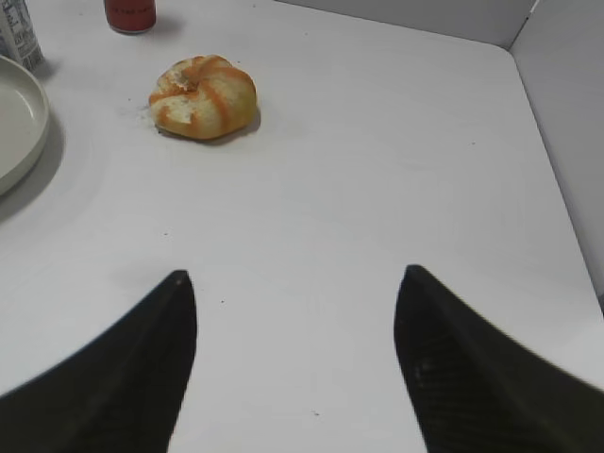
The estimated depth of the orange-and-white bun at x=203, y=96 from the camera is 17.1 inches.
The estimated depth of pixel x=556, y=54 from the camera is 20.9 inches.
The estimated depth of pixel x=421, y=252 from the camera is 15.5 inches.
